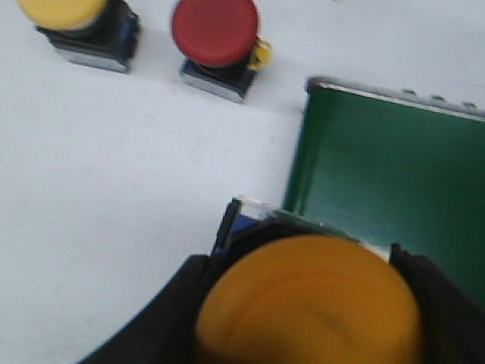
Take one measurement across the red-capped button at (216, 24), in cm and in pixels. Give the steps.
True size ~ 3.6 cm
Endpoints: (172, 24), (258, 24)
Apparent size = 258 - 172 = 86 px
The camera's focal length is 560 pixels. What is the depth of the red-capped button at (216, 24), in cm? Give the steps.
Distance = focal length * true size / apparent size = 560 * 3.6 / 86 = 23.4 cm
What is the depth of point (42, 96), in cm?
31.0
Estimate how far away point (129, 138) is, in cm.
31.0
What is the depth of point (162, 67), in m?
0.317
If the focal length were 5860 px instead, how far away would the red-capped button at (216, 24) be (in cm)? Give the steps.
Distance = focal length * true size / apparent size = 5860 * 3.6 / 86 = 245.3 cm
